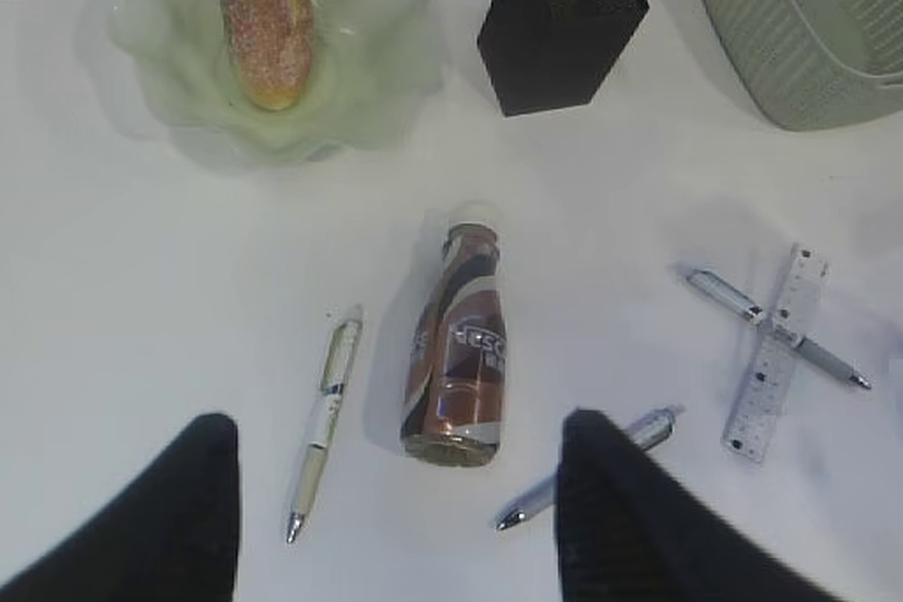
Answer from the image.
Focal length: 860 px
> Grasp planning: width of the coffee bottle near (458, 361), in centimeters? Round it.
Approximately 5 cm.
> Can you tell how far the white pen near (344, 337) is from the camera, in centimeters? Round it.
I'd say 54 cm.
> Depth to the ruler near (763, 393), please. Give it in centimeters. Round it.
Close to 57 cm.
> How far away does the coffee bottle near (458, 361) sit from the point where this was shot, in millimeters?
Looks like 492 mm.
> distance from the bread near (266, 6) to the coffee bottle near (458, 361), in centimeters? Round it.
The distance is about 27 cm.
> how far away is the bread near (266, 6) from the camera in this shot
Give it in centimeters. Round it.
It's 57 cm away.
